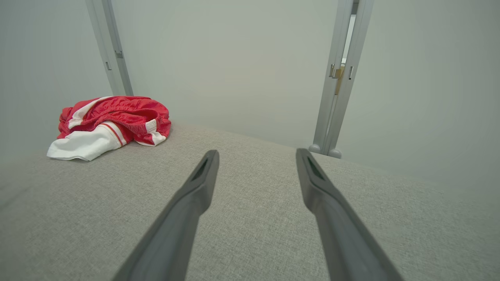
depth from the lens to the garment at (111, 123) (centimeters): 36
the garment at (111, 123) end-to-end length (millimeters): 227
